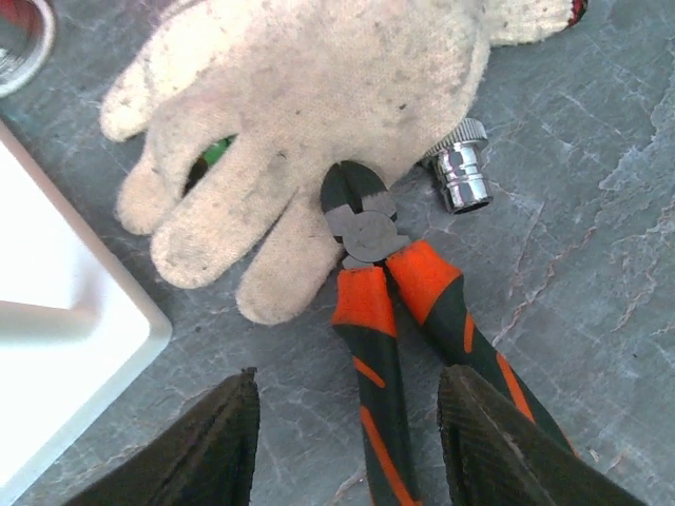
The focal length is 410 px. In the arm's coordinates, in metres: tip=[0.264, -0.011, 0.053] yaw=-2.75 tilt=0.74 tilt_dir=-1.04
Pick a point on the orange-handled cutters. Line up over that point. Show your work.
Orange-handled cutters: pixel (366, 299)
Where the gripper would land: (352, 385)
Gap right in the picture ≈ 0.005 m
Gap up in the picture ≈ 0.025 m
Picture right, in the arm's axes = (cos(yaw), sin(yaw)) = (cos(-2.75), sin(-2.75)) = (-0.924, -0.382)
Picture up, in the arm's axes = (-sin(yaw), cos(yaw)) = (0.382, -0.924)
Move = gap right × picture right + gap up × picture up = 0.005 × (-0.924, -0.382) + 0.025 × (0.382, -0.924) = (0.005, -0.025) m
New position = tip + move = (0.264, -0.011) + (0.005, -0.025) = (0.269, -0.036) m
Length of the move = √(0.005² + (-0.025)²) = 0.025 m
Already lined up (within 0.02 m)? 0.025 ≥ 0.02, so no
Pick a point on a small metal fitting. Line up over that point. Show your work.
Small metal fitting: pixel (462, 177)
Where the gripper would land: (352, 385)
Gap right in the picture ≈ 0.036 m
Gap up in the picture ≈ 0.064 m
Picture right, in the arm's axes = (cos(yaw), sin(yaw)) = (cos(-2.75), sin(-2.75)) = (-0.924, -0.382)
Picture up, in the arm's axes = (-sin(yaw), cos(yaw)) = (0.382, -0.924)
Move = gap right × picture right + gap up × picture up = 0.036 × (-0.924, -0.382) + 0.064 × (0.382, -0.924) = (-0.009, -0.073) m
New position = tip + move = (0.264, -0.011) + (-0.009, -0.073) = (0.255, -0.084) m
Length of the move = √((-0.009)² + (-0.073)²) = 0.074 m
Already lined up (within 0.02 m)? 0.074 ≥ 0.02, so no
